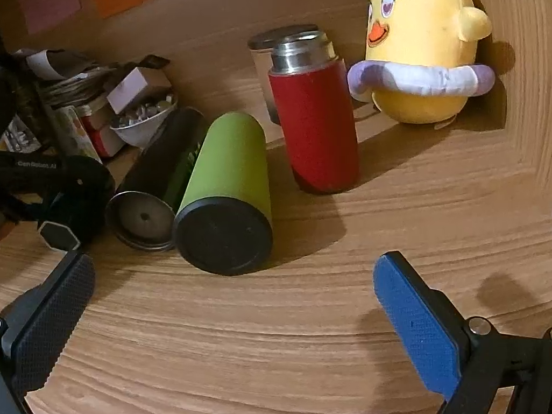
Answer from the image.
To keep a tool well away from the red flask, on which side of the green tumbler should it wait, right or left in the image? Left
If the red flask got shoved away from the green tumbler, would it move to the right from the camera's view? Yes
